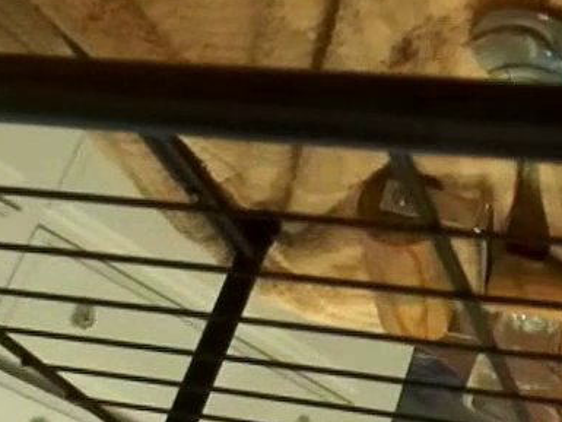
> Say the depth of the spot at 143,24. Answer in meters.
Approx. 0.432 meters.
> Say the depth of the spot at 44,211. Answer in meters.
Approx. 1.685 meters.
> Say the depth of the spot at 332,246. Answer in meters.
Approx. 0.535 meters.
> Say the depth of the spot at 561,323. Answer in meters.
Approx. 0.495 meters.
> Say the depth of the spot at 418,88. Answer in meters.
Approx. 0.192 meters.
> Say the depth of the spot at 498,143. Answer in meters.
Approx. 0.186 meters.
